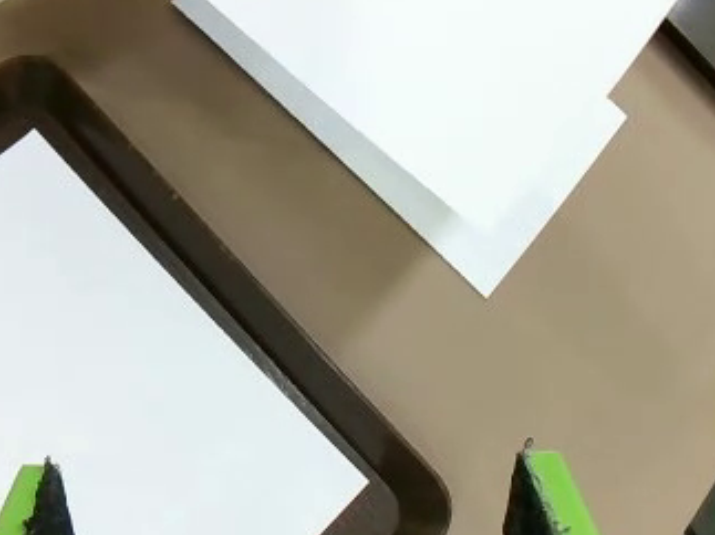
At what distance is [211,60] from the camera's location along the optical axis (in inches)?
20.47

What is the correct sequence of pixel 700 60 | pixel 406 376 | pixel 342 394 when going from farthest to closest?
1. pixel 700 60
2. pixel 406 376
3. pixel 342 394

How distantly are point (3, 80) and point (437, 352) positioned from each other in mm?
321

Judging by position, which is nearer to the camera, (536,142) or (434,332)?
(536,142)

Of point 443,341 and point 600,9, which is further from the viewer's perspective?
point 443,341

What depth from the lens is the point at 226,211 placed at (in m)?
0.491

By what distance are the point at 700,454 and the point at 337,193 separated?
32.6 centimetres

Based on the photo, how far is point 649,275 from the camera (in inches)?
22.63

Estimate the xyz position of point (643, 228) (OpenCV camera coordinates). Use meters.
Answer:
(0.219, -0.028, 0.585)

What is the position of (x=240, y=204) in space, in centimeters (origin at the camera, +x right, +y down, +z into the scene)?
(-7.3, -3.9, 49.5)

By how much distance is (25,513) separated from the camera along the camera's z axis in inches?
4.81

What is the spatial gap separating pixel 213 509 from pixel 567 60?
0.302 meters

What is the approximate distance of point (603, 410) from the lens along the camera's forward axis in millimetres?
529

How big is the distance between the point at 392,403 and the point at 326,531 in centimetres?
8.9

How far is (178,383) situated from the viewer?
44.4cm

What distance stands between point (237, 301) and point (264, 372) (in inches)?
1.74

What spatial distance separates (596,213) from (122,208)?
33.7 centimetres

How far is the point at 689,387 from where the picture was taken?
0.556 metres

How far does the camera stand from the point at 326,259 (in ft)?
1.641

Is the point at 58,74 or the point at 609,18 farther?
the point at 58,74

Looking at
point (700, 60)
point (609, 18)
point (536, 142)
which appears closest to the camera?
point (536, 142)

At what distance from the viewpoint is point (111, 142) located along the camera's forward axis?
46.0cm

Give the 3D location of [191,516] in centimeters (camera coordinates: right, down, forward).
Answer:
(-9.0, 13.9, 42.4)
